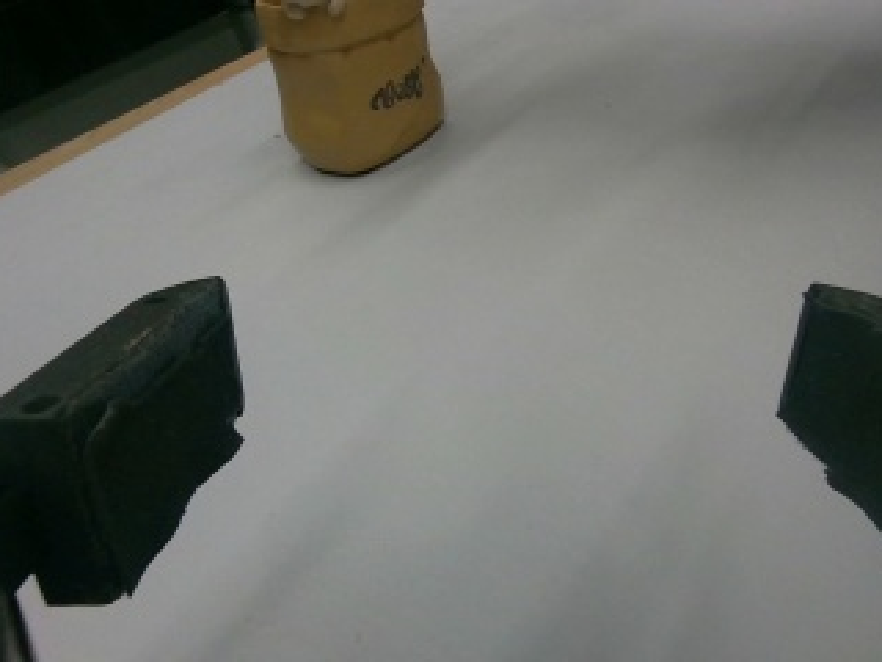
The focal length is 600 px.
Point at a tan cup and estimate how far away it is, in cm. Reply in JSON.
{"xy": [359, 89], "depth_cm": 27.1}
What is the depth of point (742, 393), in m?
0.171
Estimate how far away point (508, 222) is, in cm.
25.1
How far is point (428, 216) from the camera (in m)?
0.264
